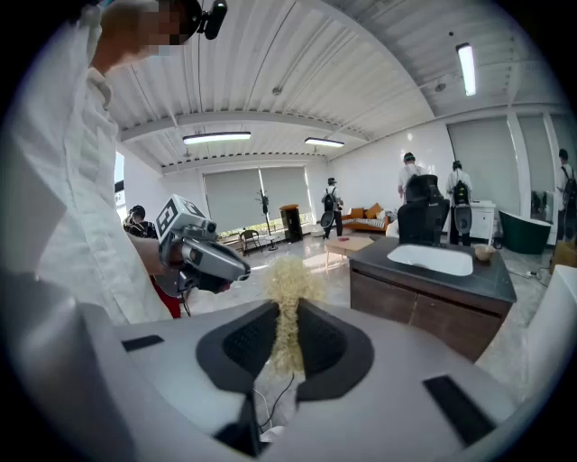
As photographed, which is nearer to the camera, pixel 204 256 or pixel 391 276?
pixel 204 256

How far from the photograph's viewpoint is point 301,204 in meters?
4.494

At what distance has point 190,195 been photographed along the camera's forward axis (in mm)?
3071

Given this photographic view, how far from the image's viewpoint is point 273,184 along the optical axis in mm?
4067

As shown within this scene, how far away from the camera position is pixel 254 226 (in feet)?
12.976

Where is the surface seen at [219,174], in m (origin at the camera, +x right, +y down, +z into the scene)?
(-1.980, -1.575, 3.409)

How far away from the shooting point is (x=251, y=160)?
3.624 metres

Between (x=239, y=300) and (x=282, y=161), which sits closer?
(x=239, y=300)

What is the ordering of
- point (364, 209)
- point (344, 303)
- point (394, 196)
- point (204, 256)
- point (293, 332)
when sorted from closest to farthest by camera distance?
point (293, 332)
point (204, 256)
point (344, 303)
point (394, 196)
point (364, 209)

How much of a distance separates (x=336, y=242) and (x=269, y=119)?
7.826 ft

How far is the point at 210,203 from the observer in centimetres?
340.6

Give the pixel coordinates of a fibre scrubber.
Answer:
(288, 280)

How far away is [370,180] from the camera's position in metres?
3.542

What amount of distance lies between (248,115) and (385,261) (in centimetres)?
266.7

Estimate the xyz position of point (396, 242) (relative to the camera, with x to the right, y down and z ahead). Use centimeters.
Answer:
(72.7, 8.0, 79.1)

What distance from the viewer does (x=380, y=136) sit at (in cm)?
283.6

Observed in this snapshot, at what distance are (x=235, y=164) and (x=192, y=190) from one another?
1405mm

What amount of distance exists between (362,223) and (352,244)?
2372mm
